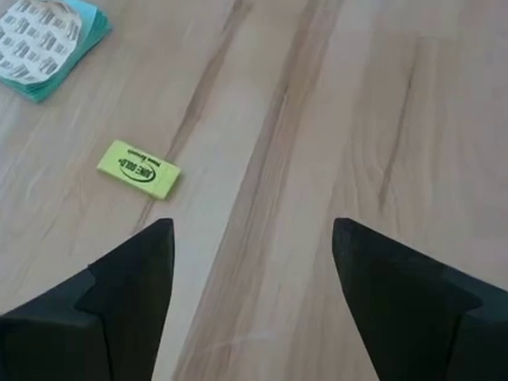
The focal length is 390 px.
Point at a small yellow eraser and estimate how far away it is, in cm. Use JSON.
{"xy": [129, 164], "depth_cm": 21.8}
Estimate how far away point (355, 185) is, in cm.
19.9
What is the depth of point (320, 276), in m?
0.184
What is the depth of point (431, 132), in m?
0.204
